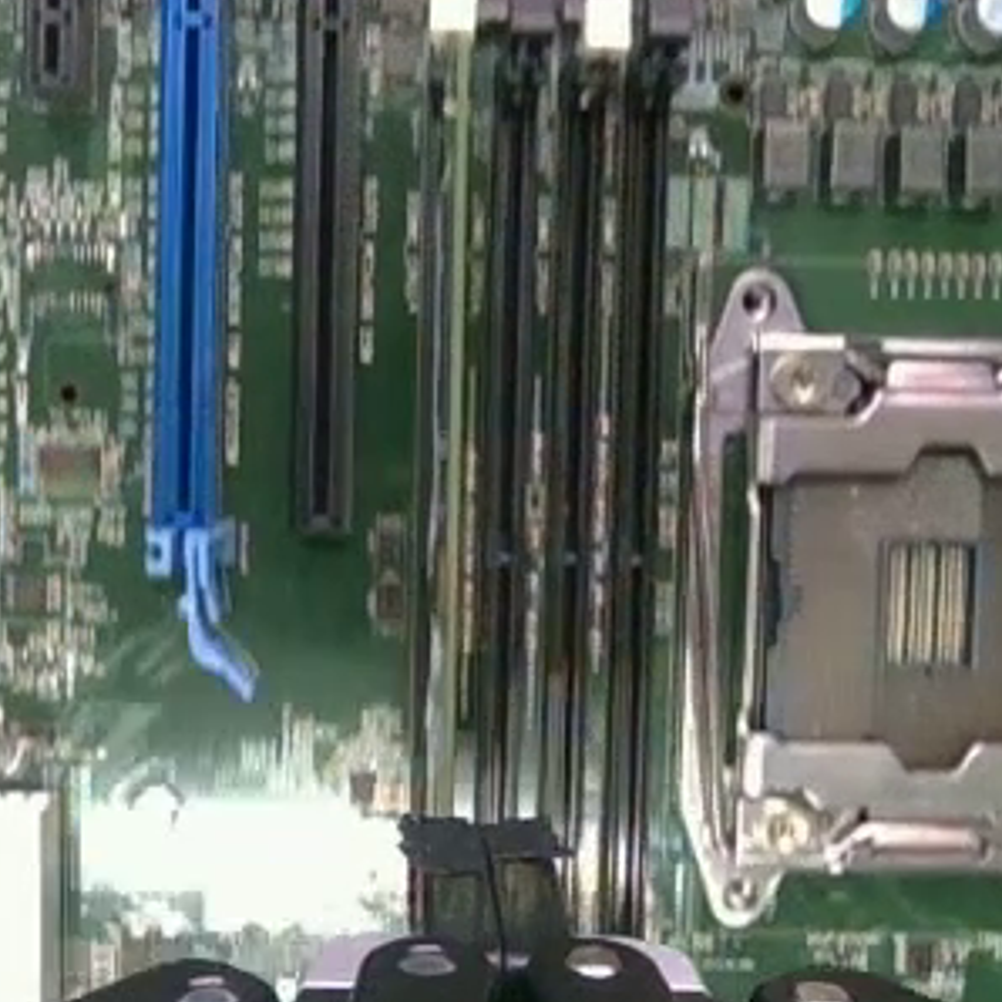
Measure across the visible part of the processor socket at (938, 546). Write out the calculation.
True size ≈ 8.3 cm
Edges: (938, 341), (938, 869)
Size in the image = 869 − 341 = 528 px
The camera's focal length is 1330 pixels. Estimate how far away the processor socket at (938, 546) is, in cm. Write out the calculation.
Depth = focal length × true size / size in the image = 1330 × 8.3 / 528 = 20.9 cm
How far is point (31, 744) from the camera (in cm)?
20.7
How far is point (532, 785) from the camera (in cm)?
20.8
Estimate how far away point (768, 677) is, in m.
0.207
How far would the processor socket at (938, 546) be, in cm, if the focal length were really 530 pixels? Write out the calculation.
Depth = focal length × true size / size in the image = 530 × 8.3 / 528 = 8.3 cm
